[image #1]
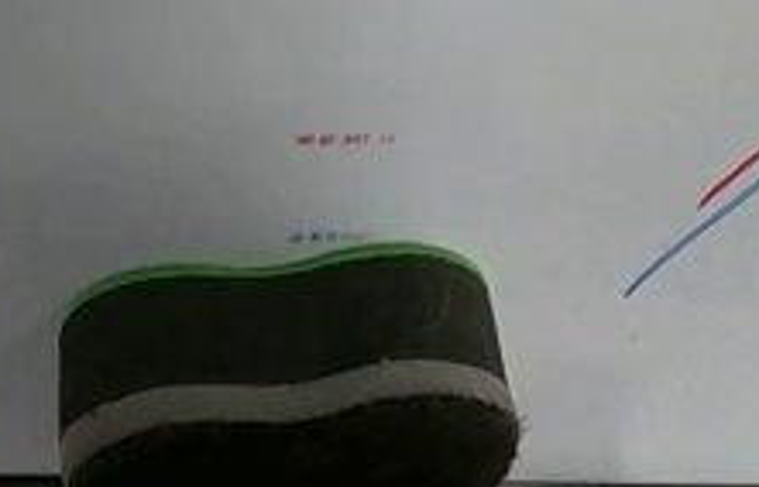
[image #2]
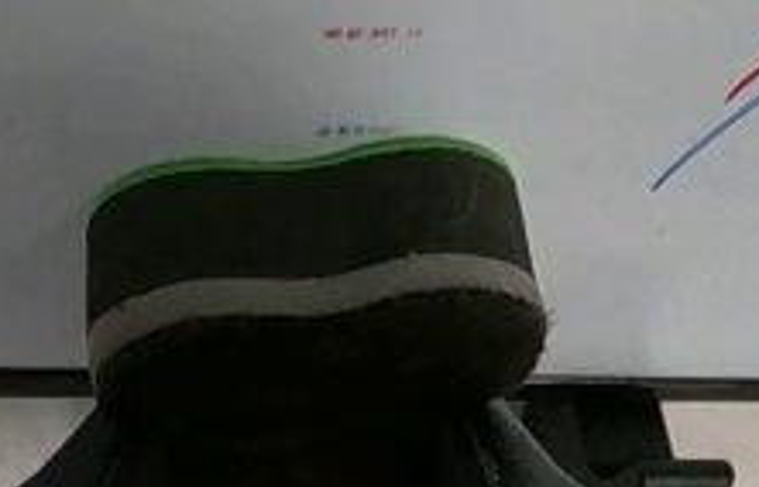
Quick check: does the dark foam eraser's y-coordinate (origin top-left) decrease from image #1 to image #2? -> yes
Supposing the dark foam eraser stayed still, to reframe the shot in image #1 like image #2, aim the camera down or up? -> down
